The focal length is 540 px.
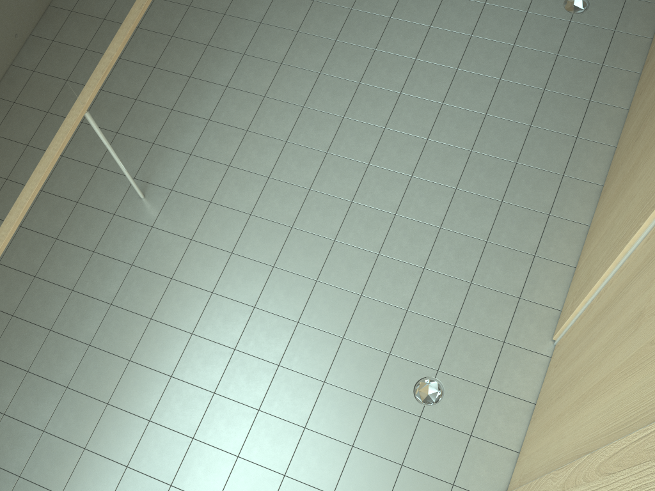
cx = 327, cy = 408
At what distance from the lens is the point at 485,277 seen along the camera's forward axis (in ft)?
11.7

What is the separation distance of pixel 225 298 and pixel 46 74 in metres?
2.59

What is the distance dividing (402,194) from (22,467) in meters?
3.13

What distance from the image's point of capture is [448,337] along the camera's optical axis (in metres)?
3.48

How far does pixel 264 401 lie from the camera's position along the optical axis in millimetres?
3488

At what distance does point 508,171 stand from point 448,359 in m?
1.45

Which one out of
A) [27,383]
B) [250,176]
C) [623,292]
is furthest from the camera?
[250,176]

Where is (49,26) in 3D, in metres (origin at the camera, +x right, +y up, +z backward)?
(-2.31, 3.18, -4.52)

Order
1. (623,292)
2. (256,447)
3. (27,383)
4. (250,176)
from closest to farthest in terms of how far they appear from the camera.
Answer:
(623,292) < (256,447) < (27,383) < (250,176)

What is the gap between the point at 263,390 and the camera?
3.51 meters

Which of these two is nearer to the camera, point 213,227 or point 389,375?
point 389,375

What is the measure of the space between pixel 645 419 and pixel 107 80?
15.3ft

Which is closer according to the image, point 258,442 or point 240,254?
point 258,442

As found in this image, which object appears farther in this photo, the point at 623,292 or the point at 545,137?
the point at 545,137

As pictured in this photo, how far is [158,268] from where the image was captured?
150 inches

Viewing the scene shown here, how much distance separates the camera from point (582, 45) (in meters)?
3.95

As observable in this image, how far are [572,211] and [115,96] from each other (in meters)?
3.54

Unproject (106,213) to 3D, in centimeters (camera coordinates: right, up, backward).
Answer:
(-162, 142, -398)

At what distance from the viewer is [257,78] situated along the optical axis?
164 inches

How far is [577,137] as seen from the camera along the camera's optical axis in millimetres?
3762

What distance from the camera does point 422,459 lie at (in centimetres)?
329

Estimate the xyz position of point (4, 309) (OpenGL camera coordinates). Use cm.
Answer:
(-229, 70, -386)

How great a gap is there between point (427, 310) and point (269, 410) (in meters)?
1.21
